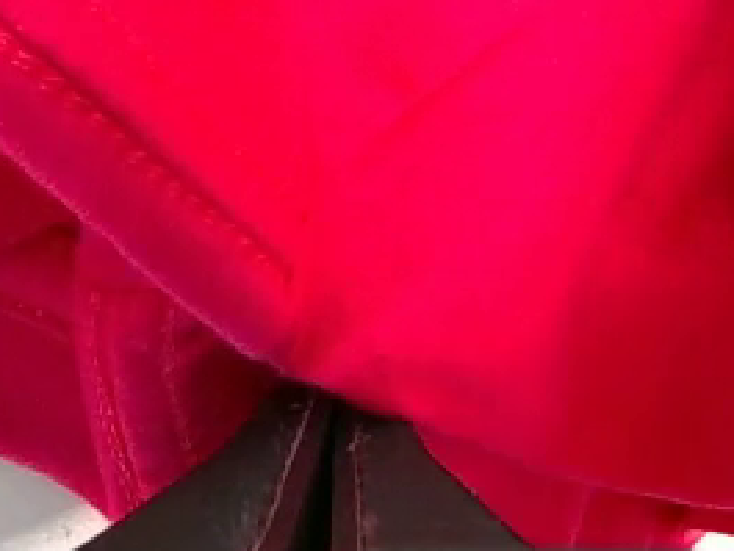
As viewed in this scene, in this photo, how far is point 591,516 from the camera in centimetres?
15.7

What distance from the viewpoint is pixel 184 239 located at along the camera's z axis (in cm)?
10.4

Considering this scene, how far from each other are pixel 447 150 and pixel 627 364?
43mm

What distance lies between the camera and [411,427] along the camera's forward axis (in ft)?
0.38

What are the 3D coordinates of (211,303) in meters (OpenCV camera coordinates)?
(-0.015, 0.003, 0.108)

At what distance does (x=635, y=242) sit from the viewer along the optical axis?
14.7 centimetres

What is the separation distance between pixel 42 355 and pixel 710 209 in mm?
93

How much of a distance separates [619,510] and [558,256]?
1.75 inches

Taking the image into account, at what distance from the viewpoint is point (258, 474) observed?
0.331 feet

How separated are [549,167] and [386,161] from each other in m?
0.02

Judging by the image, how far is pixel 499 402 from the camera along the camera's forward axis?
0.13 metres

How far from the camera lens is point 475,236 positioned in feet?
0.42

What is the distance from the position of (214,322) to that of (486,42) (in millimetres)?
47

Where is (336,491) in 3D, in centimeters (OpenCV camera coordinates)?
(-0.3, 2.1, 10.5)

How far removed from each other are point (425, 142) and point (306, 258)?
23mm

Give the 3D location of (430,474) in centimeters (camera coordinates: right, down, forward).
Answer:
(0.6, 1.9, 10.1)

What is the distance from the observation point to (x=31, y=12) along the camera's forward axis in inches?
3.67

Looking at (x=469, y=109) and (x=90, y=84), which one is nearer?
(x=90, y=84)

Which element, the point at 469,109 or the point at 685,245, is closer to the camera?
the point at 469,109

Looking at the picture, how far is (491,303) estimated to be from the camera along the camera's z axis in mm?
131

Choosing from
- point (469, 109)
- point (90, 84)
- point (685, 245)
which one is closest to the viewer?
point (90, 84)

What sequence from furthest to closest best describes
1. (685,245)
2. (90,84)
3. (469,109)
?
(685,245) > (469,109) > (90,84)
